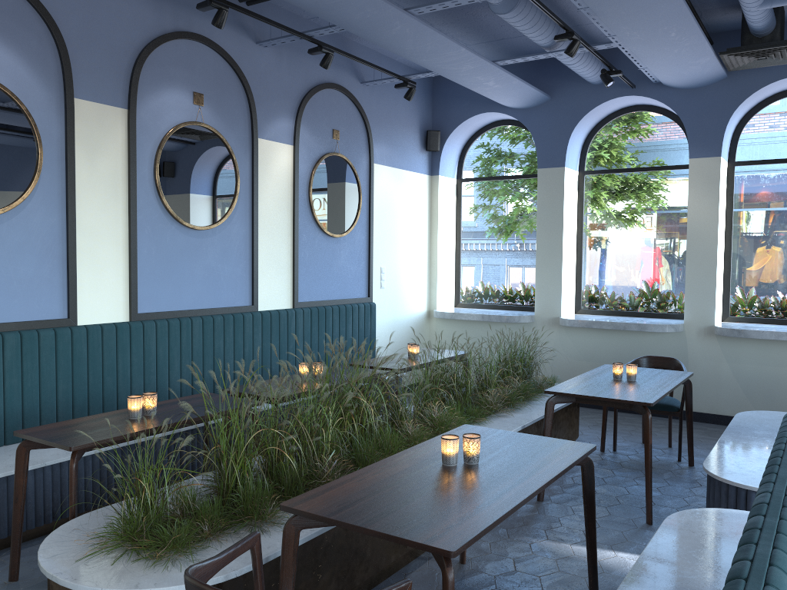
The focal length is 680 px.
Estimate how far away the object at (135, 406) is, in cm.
366.5
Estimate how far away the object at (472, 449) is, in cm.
292.2
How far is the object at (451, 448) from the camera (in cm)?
289.6
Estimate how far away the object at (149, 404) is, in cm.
374.9
